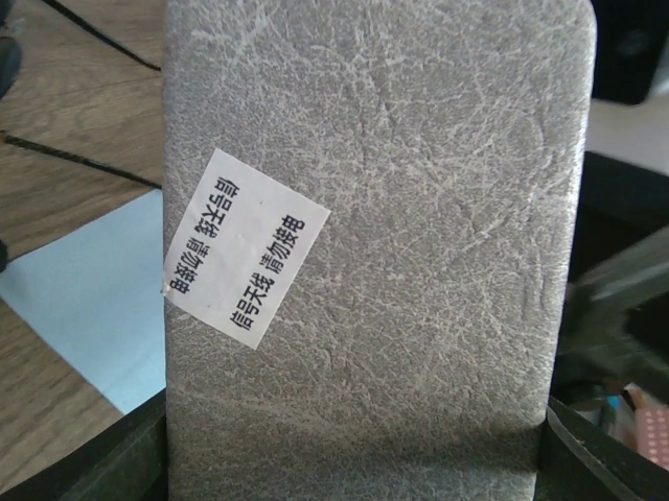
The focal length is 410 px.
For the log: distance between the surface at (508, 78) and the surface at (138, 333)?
26.2 cm

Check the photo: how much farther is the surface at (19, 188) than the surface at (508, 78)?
19.2 cm

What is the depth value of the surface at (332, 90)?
6.0 cm

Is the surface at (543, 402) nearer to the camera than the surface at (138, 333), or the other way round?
the surface at (543, 402)

